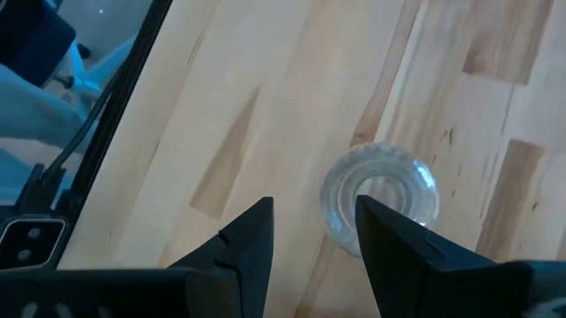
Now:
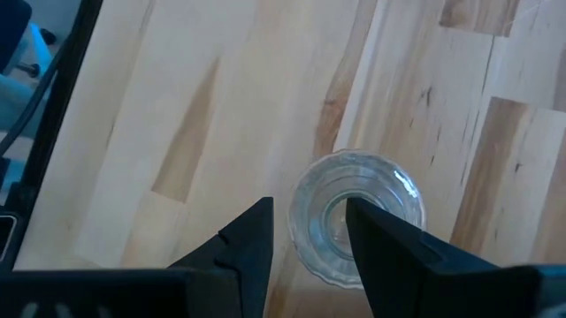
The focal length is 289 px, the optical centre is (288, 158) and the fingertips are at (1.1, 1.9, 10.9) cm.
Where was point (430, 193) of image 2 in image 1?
[450, 222]
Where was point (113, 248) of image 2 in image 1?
[150, 257]
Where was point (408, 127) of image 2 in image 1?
[431, 162]
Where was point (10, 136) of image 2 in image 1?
[65, 152]
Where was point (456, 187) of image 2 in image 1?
[476, 219]
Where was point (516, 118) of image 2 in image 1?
[533, 161]
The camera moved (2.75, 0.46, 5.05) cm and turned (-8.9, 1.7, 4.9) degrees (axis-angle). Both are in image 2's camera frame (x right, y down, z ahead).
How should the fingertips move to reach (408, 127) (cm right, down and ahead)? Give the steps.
In image 1: (431, 162)
Lens distortion: too large to triangulate
Depth by eye ≈ 15.7 cm
Right of the camera = (x - centre x) * depth / focal length = (408 - 288) * 15.7 / 289 = 6.5 cm
Down from the camera = (y - centre y) * depth / focal length = (127 - 158) * 15.7 / 289 = -1.7 cm
Offset = (right, down, depth) - fingertips = (6.5, -1.7, 15.7) - (1.1, 1.9, 10.9) = (5.4, -3.6, 4.8) cm
Between the fingers? no
